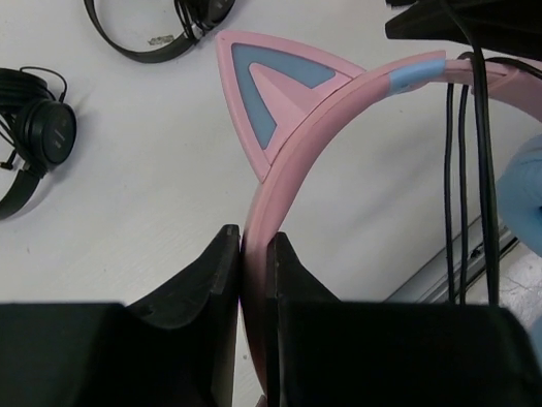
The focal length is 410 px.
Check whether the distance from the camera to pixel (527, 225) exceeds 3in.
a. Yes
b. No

a

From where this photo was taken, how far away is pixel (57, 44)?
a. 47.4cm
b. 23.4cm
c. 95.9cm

a

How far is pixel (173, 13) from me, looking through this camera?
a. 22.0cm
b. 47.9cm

b

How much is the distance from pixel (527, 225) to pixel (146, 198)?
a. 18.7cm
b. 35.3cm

b

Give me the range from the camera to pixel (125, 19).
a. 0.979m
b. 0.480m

b

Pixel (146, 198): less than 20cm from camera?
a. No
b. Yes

a

